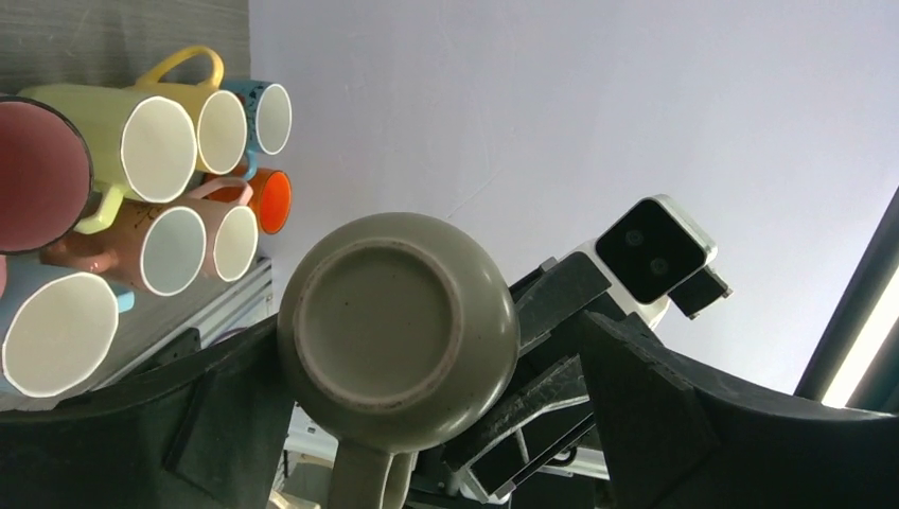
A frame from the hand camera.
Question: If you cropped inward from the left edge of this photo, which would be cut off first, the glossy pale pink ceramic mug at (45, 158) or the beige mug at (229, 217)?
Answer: the glossy pale pink ceramic mug

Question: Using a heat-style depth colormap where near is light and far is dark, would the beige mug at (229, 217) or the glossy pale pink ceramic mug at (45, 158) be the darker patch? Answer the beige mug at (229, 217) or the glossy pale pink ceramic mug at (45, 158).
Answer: the beige mug

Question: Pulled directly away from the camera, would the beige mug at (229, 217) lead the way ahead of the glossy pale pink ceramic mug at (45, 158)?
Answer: yes

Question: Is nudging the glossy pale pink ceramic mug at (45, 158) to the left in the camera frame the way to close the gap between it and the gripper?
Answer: no

